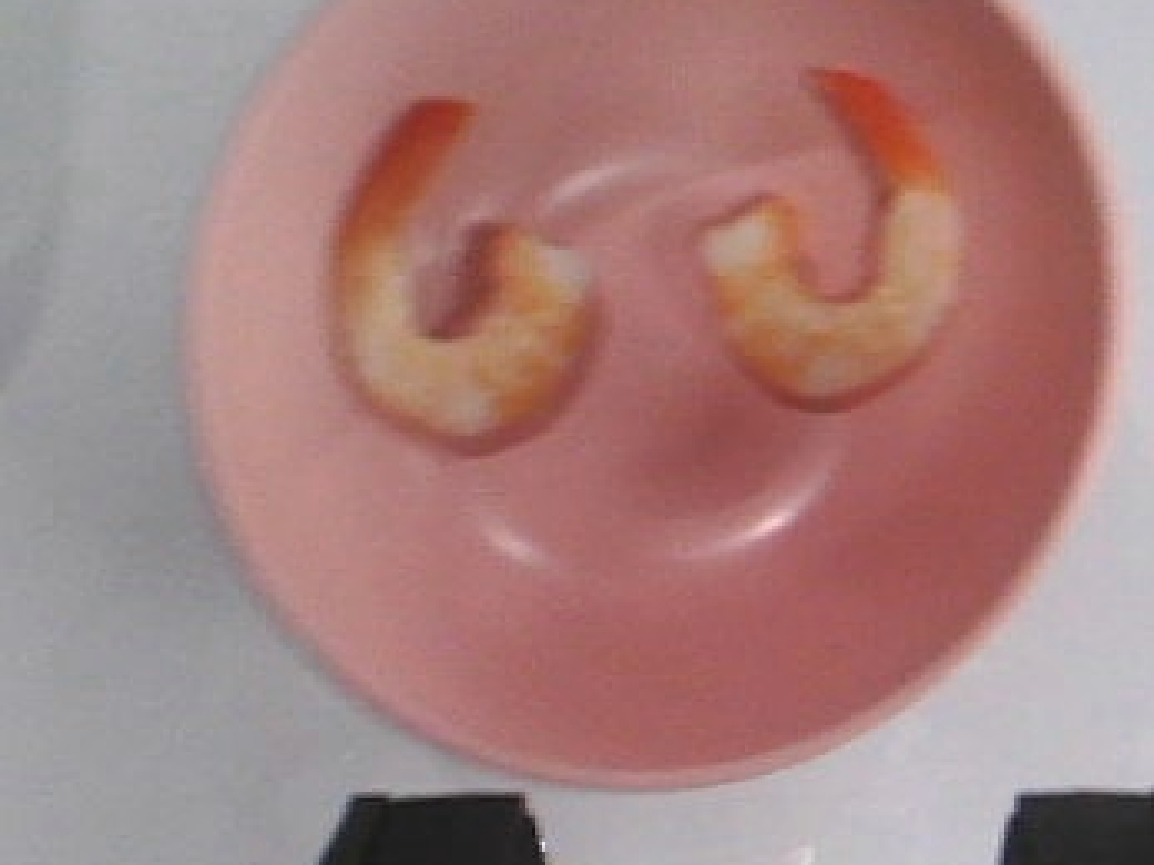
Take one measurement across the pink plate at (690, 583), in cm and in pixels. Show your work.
Real size ~ 13.1 cm
Edge pixels: (291, 52), (1017, 587)
Size in pixels = sqrt((1017 - 291)**2 + (587 - 52)**2) = 902 px
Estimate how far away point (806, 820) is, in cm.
29.2
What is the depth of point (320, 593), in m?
0.24
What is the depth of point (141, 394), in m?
0.30
